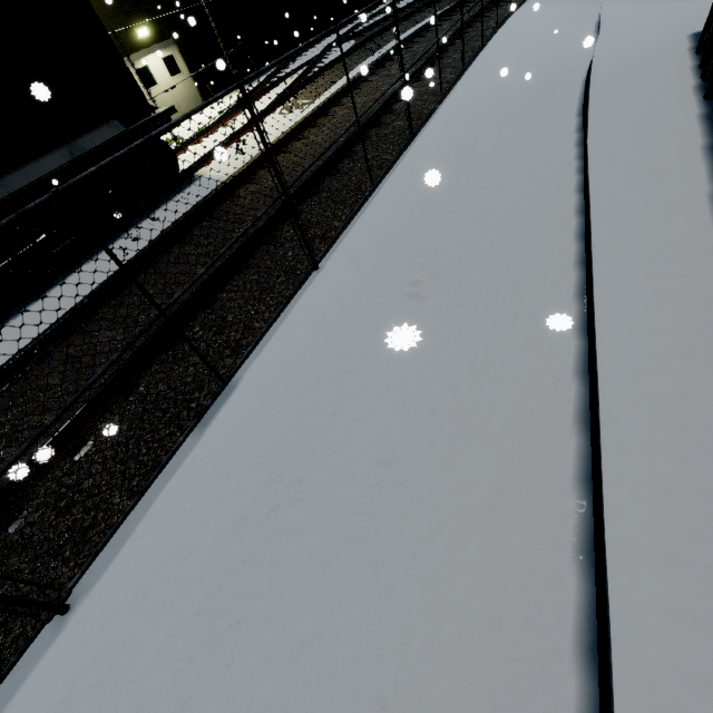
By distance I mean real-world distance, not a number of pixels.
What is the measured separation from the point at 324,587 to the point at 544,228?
477cm

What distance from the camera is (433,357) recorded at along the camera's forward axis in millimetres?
3662

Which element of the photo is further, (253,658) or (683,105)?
(683,105)

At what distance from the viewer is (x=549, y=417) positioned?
298 cm

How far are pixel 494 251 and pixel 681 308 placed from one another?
221 cm

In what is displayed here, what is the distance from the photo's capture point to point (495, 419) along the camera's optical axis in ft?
10.2

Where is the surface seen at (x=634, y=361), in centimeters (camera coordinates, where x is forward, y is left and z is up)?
(260, -203, -4)

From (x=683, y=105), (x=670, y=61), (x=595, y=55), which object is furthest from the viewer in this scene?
(x=595, y=55)

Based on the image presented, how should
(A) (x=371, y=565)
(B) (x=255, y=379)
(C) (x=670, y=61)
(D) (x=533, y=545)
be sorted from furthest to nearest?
(C) (x=670, y=61) > (B) (x=255, y=379) > (A) (x=371, y=565) > (D) (x=533, y=545)

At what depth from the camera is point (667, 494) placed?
79.5 inches

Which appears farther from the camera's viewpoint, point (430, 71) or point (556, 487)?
point (430, 71)

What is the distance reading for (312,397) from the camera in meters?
3.41

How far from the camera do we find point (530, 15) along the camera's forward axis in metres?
11.5

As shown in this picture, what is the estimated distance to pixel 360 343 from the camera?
373 cm

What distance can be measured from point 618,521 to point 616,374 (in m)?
1.06

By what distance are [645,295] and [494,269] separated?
1.71 metres

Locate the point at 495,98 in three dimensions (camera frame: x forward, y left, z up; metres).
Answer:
(7.48, -2.91, 5.41)

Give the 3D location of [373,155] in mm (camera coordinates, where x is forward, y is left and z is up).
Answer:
(6785, -329, 3827)

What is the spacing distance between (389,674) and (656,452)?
213cm

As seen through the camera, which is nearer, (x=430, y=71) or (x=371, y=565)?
(x=371, y=565)

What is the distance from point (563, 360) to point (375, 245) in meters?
2.72

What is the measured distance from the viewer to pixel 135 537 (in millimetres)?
2943

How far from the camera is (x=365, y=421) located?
10.7 feet
